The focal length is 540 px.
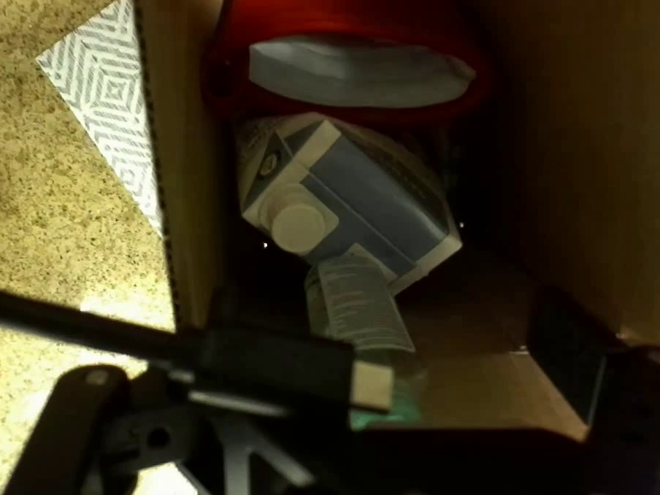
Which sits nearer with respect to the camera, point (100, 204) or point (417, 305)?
point (417, 305)

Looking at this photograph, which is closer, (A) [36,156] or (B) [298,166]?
(B) [298,166]

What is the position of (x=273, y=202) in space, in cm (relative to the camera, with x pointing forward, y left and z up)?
(24.1, 2.6, 2.0)

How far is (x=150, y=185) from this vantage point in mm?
444

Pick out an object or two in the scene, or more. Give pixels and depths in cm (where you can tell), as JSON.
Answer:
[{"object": "clear bottle", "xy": [362, 307]}, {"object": "blue-and-white carton", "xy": [353, 193], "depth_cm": 24.2}]

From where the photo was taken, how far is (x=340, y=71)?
0.977ft

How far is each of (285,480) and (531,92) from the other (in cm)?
27.4

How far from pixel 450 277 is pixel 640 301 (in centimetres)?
10.9

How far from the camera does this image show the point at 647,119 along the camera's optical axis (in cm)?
21.1

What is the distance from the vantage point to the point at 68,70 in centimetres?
42.2

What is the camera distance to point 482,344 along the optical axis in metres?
0.233

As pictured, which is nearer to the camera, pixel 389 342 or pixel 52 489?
pixel 52 489

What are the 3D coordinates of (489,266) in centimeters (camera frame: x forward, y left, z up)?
(34.1, -9.8, -1.2)

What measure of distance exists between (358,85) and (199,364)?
234mm

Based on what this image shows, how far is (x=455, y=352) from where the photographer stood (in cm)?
22.8

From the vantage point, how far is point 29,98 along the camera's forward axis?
0.426 meters

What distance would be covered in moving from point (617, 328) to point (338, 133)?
147mm

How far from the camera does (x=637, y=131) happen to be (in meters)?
0.218
